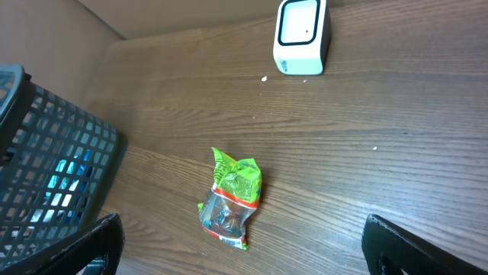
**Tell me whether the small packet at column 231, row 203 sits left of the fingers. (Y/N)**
Y

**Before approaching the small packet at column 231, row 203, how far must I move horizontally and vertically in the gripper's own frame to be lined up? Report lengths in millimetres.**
left 19 mm, then down 203 mm

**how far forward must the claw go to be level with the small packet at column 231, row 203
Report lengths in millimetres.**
259 mm

